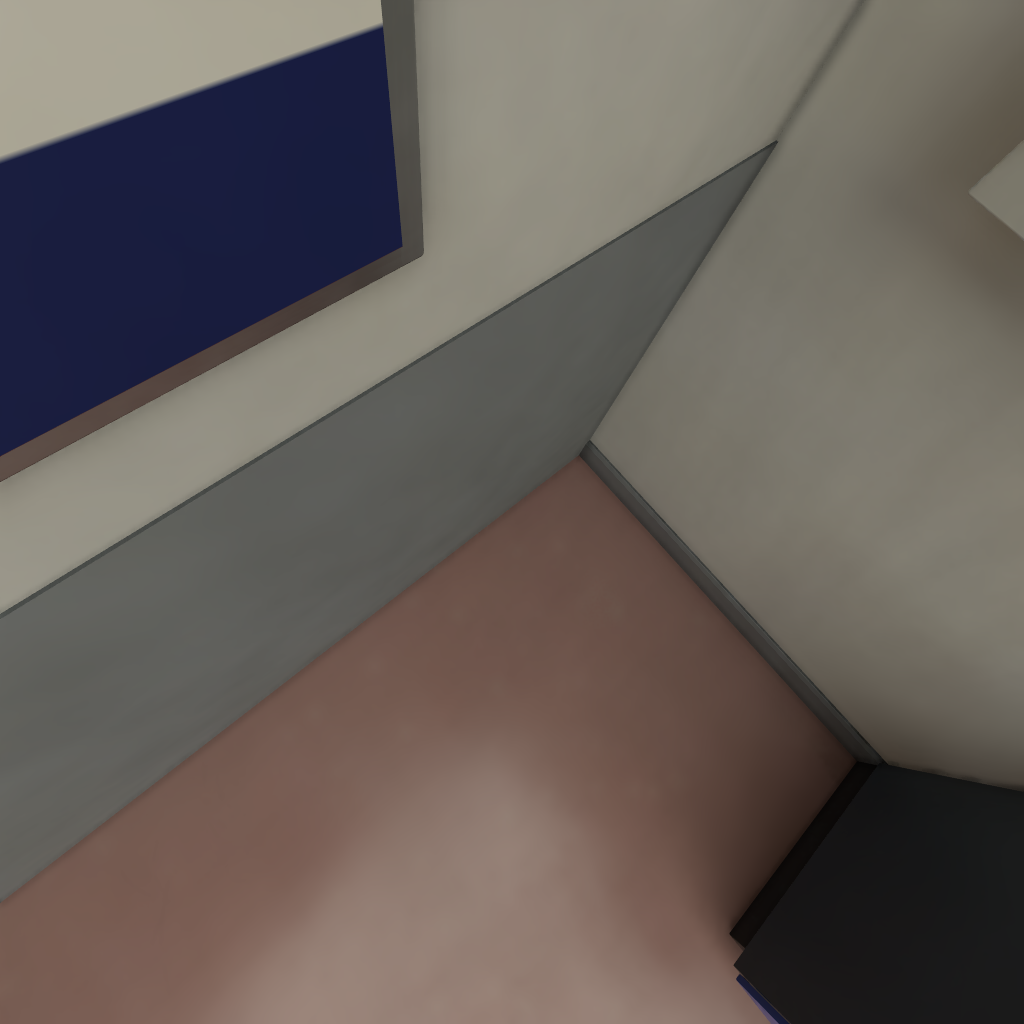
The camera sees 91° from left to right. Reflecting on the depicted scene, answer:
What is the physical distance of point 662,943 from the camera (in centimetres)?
128.7

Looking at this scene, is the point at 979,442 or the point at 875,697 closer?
the point at 979,442

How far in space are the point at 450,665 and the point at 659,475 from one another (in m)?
0.807

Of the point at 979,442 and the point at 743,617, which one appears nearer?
the point at 979,442

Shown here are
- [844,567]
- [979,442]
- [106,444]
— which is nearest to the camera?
[106,444]

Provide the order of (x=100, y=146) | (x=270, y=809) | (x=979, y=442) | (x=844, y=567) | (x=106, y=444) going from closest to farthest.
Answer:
(x=100, y=146), (x=106, y=444), (x=979, y=442), (x=844, y=567), (x=270, y=809)

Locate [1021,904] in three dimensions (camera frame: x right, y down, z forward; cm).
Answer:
(92.2, 71.0, 90.2)

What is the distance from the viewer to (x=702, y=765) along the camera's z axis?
4.710ft

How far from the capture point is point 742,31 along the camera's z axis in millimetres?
455

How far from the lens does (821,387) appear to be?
0.881 meters

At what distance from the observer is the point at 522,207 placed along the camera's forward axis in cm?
44.0

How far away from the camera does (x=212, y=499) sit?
18.22 inches

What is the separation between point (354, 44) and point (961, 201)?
0.734m

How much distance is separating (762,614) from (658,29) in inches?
54.93

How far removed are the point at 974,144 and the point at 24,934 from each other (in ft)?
7.209

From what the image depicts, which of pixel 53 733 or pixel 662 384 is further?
pixel 662 384

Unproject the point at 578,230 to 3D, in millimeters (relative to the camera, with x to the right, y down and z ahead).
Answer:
(71, -302, 536)

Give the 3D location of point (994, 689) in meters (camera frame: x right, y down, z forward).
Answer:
(0.949, 0.349, 0.981)

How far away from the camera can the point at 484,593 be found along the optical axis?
4.936 ft

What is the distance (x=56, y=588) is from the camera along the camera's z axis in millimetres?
413

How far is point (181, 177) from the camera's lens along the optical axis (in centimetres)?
22.1

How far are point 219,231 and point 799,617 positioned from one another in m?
1.464

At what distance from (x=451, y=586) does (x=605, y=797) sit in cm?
72.5
